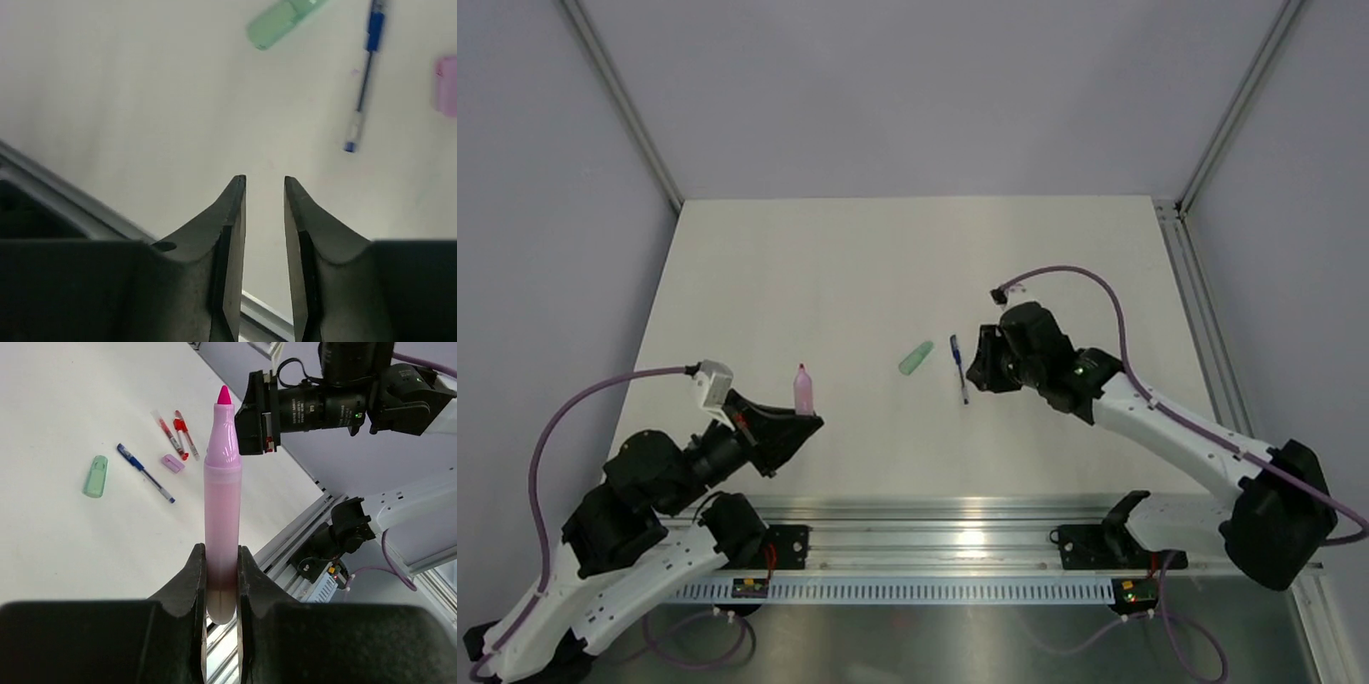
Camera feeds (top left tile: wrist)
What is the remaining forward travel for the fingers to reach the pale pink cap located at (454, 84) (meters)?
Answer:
about 0.099 meters
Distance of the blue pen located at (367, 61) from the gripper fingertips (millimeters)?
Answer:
about 164 millimeters
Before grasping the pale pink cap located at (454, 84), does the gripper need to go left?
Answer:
no
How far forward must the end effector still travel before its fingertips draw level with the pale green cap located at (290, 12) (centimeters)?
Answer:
about 18.8 centimeters
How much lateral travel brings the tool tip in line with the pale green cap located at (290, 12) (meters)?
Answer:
right: 0.021 meters
